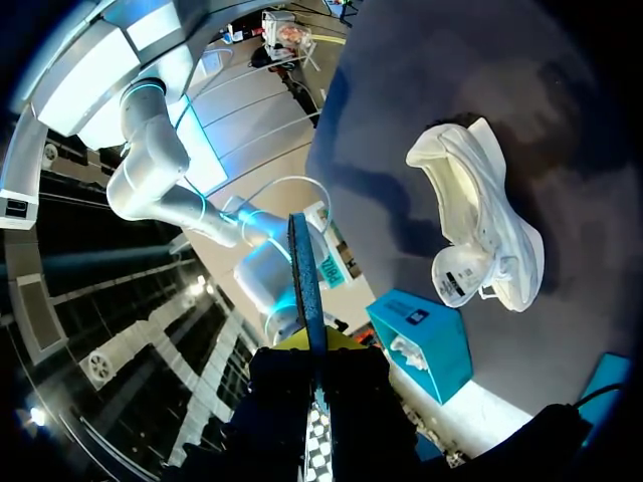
**Compute the depth of pixel <198, 302> in camera coordinates. (Unit: m) Round it. Answer in JSON.**
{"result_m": 5.7}

**does the camera sit more than 6.4 metres from pixel <164, 365>
Answer in JSON.**
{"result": false}

**How much distance separates the camera from pixel <186, 328>? (Unit: m) Round it. Answer in JSON.**
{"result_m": 4.8}

**Estimate how far pixel <164, 365> lies from pixel <198, 302> in the physical scene. (Unit: m) Round it. Answer in JSON.**
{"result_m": 2.6}

**Using depth, how far is pixel <343, 87> from pixel <225, 252>? (Unit: m) Round it. Answer in JSON.**
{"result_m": 2.0}

